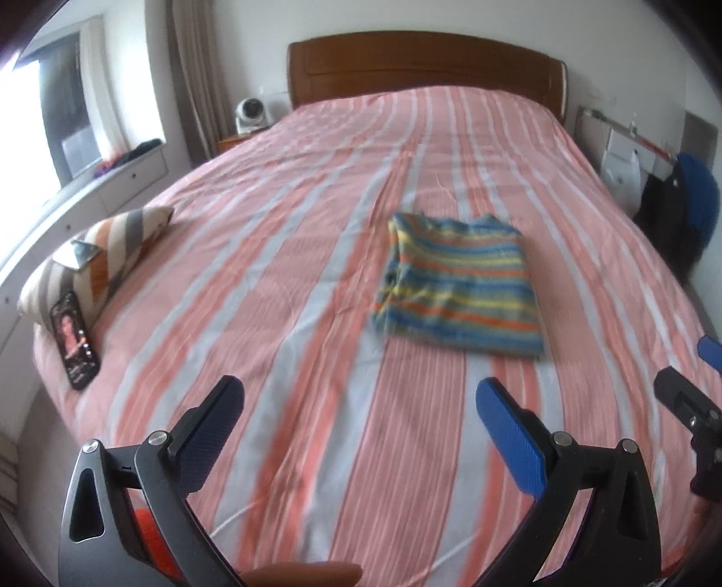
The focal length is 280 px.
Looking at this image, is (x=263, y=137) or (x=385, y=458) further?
(x=263, y=137)

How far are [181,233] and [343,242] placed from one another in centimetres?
34.4

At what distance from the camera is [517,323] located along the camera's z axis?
0.895ft

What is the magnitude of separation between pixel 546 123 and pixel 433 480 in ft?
5.36

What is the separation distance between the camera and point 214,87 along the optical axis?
5.093ft

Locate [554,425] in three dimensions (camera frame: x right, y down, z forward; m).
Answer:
(0.178, 0.119, 0.189)

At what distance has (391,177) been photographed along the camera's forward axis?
1.883 ft

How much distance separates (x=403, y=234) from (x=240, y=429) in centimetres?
31.2

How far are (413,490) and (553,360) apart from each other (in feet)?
0.64

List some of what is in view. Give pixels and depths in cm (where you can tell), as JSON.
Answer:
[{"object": "small white fan", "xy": [251, 113], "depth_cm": 164.0}, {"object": "phone", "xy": [75, 341]}, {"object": "wooden headboard", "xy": [424, 68], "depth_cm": 119.6}, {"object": "pink-striped bed", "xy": [280, 253], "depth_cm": 38.3}, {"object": "striped pillow", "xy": [97, 253]}]

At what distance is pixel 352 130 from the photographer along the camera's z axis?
963 millimetres

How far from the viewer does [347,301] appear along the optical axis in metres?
0.31

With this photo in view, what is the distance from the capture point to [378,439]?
0.20m

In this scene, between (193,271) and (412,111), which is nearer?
(193,271)

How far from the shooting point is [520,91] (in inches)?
43.68

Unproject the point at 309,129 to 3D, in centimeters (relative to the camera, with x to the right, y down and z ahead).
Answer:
(-22.5, -71.8, 102.7)

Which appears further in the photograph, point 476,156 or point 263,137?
point 263,137

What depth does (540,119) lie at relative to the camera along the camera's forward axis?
101.0cm
